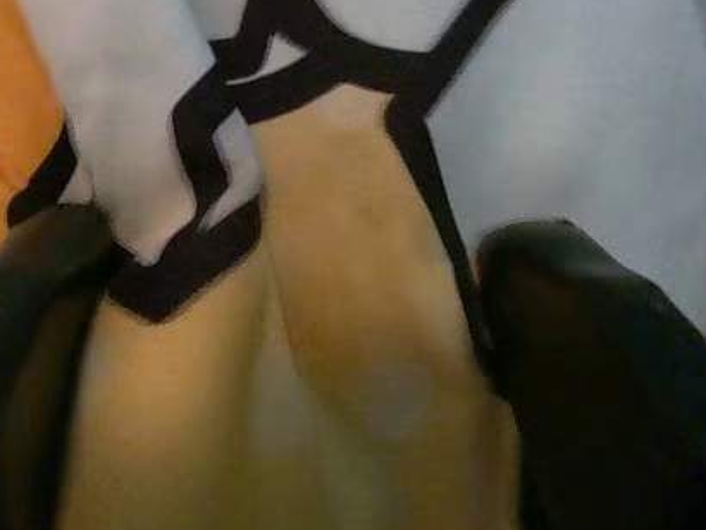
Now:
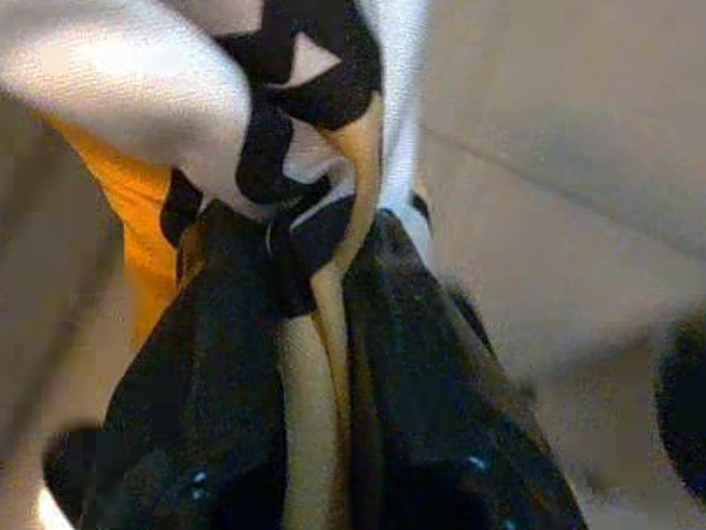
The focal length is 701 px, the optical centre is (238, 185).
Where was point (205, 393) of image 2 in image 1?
on the gripper
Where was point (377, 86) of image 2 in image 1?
moved
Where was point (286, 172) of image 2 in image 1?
moved
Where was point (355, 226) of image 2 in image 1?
moved
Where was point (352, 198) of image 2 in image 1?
moved
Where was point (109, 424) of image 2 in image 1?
on the gripper
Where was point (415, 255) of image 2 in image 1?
on the gripper
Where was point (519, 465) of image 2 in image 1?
on the gripper
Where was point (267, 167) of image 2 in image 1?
moved
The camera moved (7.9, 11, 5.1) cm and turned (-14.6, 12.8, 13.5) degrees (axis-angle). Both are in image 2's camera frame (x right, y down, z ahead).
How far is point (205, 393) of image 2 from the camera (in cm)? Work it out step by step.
Same point in image 1: it moves with the camera, so can't triangulate
Depth by eye ≈ 6.3 cm
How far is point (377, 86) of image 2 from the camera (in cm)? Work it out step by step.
Same point in image 1: it moved, so can't triangulate
Depth by eye ≈ 7.5 cm
